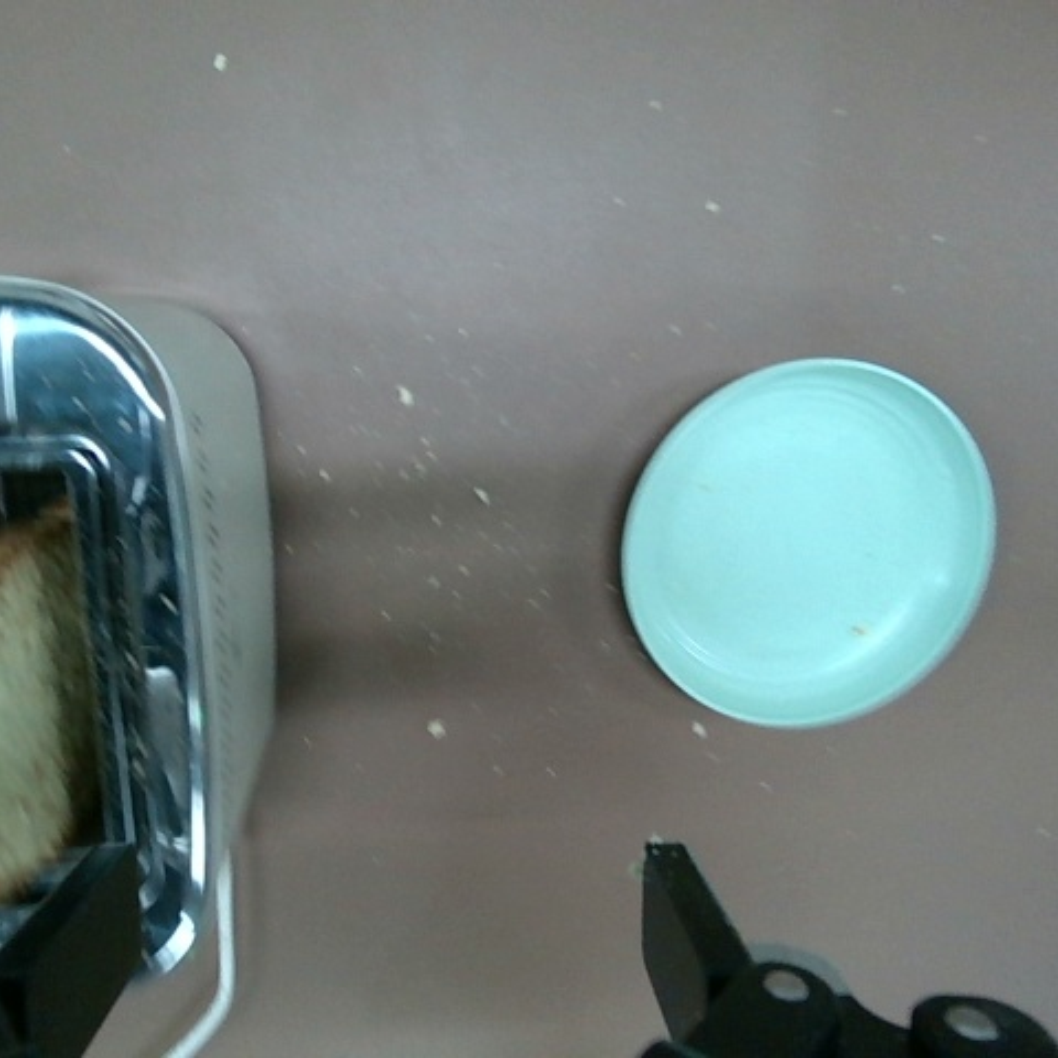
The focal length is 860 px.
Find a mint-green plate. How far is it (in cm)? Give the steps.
Position in the image: (810, 534)
Edges: (624, 543), (992, 543)
Apparent size = 992 − 624 = 368 px
Real size ≈ 20.0 cm
Depth = focal length × real size ÷ apparent size = 860 × 20.0 ÷ 368 = 46.7 cm
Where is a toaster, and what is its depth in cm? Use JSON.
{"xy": [7, 397], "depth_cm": 25.1}
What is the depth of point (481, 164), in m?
0.42
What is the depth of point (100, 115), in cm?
40.0
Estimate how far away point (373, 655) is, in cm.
47.0
